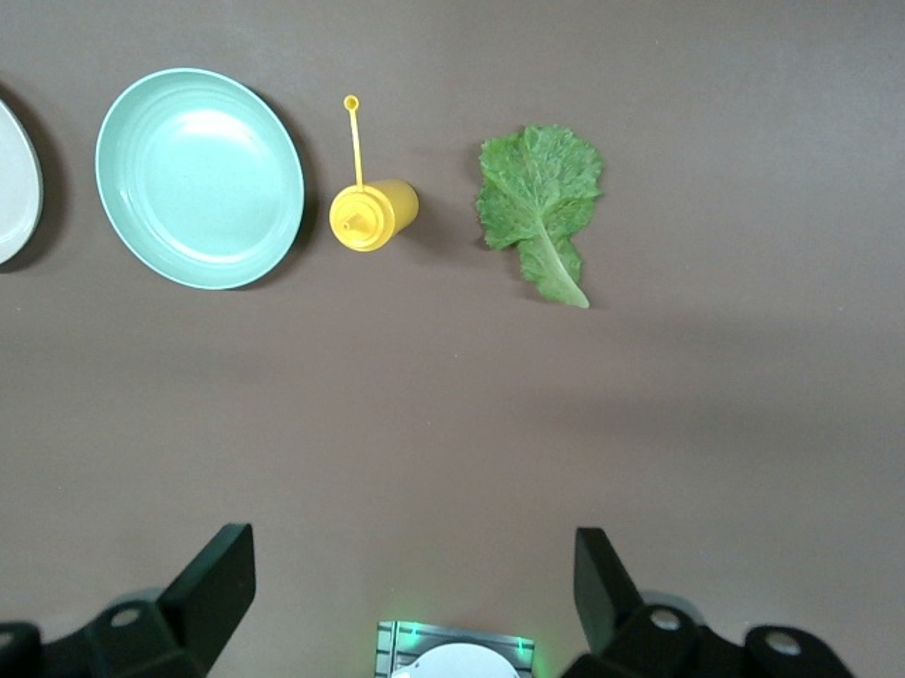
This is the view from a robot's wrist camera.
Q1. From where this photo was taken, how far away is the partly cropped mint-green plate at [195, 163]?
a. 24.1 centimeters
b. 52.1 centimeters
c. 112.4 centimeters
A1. b

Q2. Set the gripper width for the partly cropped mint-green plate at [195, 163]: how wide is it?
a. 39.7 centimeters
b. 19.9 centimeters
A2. b

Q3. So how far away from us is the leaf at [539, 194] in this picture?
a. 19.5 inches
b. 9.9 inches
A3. a

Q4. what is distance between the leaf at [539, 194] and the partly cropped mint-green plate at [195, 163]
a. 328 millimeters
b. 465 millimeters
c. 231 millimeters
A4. a

